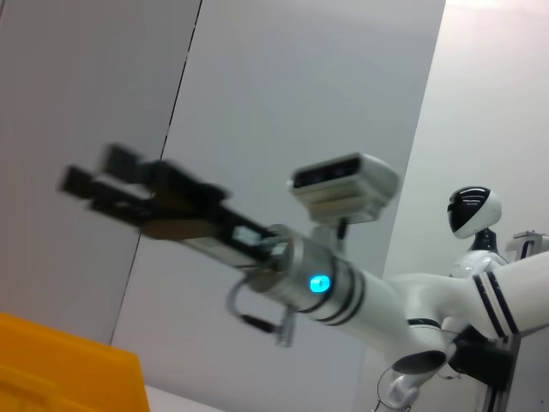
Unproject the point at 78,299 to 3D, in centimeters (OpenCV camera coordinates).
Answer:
(-26.8, 12.9, 74.2)

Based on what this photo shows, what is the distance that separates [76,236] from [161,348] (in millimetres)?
251

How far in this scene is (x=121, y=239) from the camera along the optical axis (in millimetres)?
821

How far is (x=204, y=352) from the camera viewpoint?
0.832m

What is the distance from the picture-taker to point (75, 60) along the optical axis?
0.620 m

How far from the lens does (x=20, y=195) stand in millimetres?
577

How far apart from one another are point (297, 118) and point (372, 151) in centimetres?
13.3

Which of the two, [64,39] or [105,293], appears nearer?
[64,39]

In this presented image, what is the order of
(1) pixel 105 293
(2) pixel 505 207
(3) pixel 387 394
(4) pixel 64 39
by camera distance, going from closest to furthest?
(4) pixel 64 39, (1) pixel 105 293, (3) pixel 387 394, (2) pixel 505 207

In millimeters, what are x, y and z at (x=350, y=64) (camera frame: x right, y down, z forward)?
(132, -234, 854)

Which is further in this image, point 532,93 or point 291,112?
point 532,93

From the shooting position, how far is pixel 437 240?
7.972 feet

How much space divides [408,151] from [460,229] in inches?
48.64

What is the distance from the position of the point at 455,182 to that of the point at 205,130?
181.6 centimetres

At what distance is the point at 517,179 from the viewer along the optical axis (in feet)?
7.833

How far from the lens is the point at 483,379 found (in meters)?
1.795

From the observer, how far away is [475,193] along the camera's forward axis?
192.9 centimetres

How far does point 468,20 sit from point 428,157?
2.245 feet

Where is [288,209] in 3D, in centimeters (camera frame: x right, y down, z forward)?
(3.2, 0.2, 83.7)

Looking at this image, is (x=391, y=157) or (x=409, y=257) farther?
(x=409, y=257)

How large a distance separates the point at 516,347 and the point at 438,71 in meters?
1.295

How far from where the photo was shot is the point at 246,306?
830mm

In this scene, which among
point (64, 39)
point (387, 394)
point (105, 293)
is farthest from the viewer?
point (387, 394)
